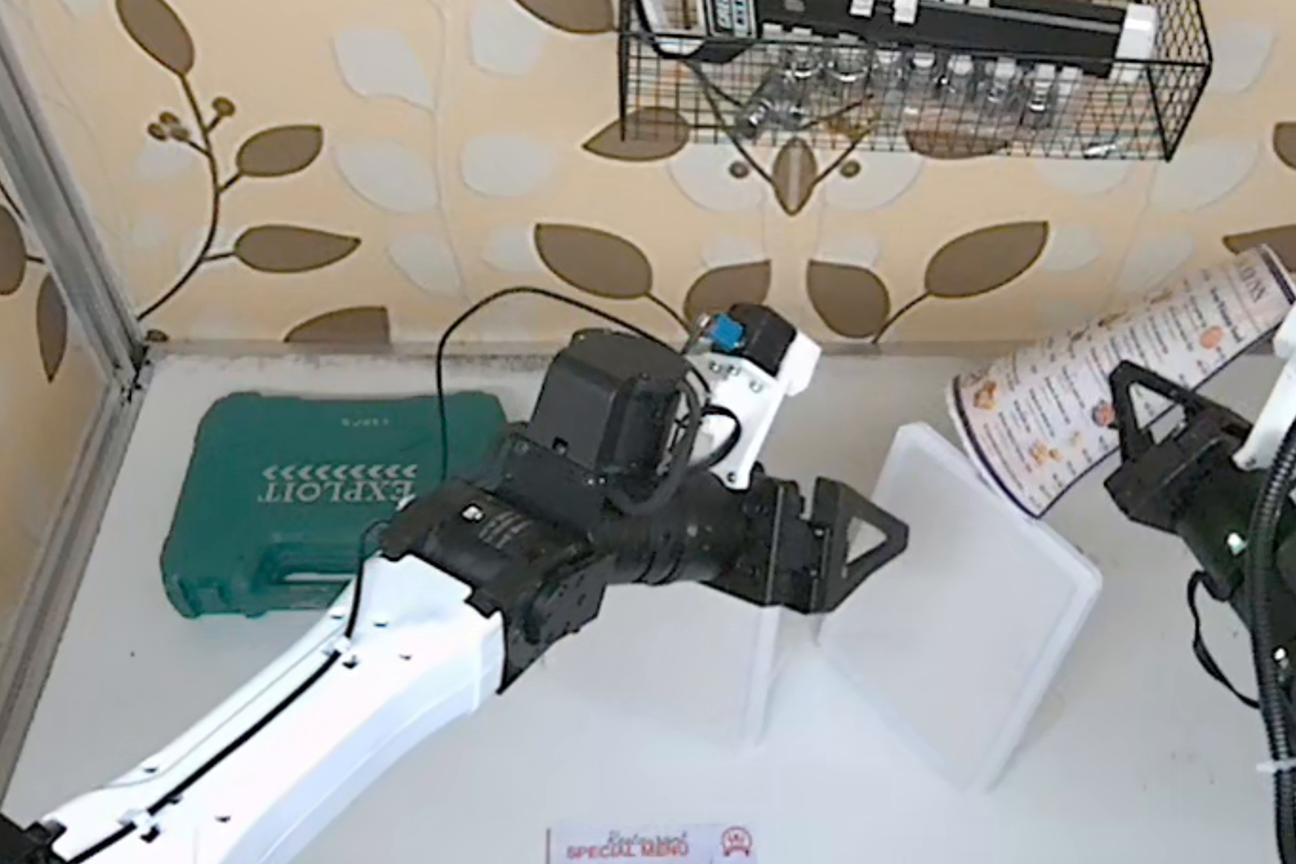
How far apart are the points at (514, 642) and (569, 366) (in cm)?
12.2
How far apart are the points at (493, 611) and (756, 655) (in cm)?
37.6
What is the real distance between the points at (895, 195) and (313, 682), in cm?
75.9
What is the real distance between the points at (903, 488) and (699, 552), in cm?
27.2
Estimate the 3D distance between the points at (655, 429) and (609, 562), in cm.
6.4
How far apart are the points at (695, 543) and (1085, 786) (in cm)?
42.5
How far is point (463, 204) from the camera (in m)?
1.135
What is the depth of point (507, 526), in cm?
59.3
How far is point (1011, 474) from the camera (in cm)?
84.1
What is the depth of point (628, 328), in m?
0.656
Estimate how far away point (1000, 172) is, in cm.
111.6
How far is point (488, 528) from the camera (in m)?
0.591
